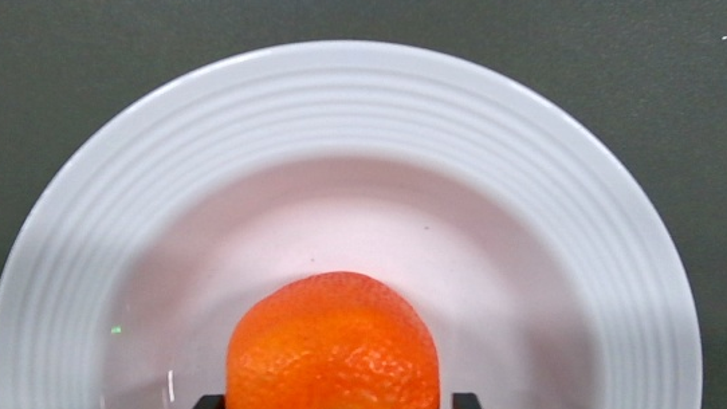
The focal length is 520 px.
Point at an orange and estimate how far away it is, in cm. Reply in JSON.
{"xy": [333, 408], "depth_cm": 12.8}
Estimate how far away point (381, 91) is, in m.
0.146
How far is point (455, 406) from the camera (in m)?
0.147
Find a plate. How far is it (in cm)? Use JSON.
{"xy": [342, 130], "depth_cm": 14.9}
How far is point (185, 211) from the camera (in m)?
0.155
